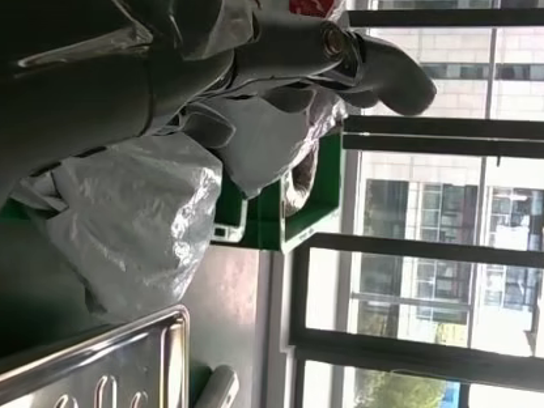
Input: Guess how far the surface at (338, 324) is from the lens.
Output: ~2.402 metres
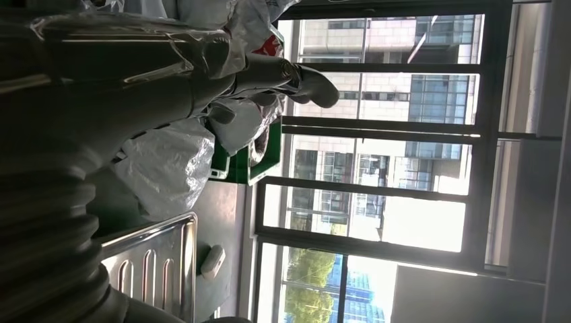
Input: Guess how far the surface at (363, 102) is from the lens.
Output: ~2.241 metres
